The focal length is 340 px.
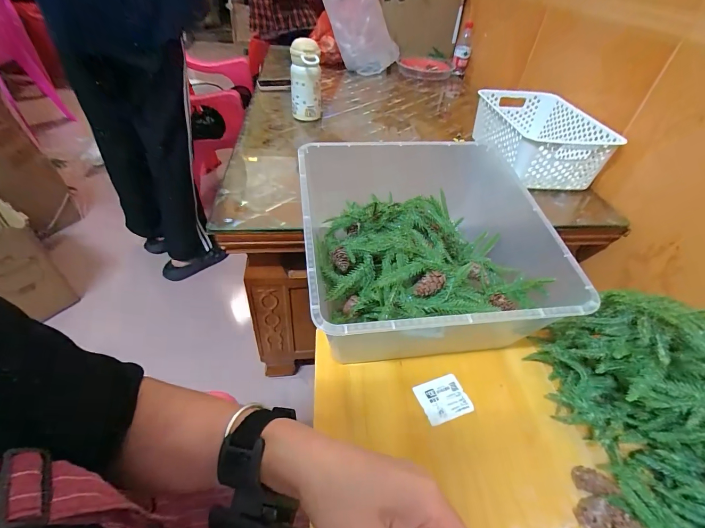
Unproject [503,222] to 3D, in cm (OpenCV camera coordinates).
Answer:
(26.2, -7.3, 59.0)

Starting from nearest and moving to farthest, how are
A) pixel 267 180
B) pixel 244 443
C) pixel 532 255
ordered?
pixel 244 443 → pixel 532 255 → pixel 267 180

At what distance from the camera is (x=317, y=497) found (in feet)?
0.635

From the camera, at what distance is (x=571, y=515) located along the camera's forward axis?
12.89 inches

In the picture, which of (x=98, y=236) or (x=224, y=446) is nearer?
(x=224, y=446)

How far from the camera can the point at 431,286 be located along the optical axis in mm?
369

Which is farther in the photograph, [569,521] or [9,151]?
[9,151]

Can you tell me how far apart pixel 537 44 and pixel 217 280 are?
4.671 feet

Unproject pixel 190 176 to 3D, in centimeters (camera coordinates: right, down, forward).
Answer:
(-57.0, -30.6, 119.5)

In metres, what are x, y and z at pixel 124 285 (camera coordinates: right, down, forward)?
(-0.925, 0.085, 1.378)

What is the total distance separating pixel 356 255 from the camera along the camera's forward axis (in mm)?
450

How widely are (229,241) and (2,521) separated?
1.533ft

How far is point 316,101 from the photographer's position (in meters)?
0.911

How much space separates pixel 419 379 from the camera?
421mm

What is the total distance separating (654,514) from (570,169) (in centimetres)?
58.3

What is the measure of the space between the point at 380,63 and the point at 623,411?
55.25 inches

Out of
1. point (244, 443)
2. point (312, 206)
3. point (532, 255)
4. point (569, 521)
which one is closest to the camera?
point (244, 443)

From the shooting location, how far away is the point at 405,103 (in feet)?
3.696

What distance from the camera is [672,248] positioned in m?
0.588

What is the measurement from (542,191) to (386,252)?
490 mm

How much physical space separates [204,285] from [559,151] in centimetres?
132.2

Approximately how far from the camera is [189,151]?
1.162 metres

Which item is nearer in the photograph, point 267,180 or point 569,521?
point 569,521
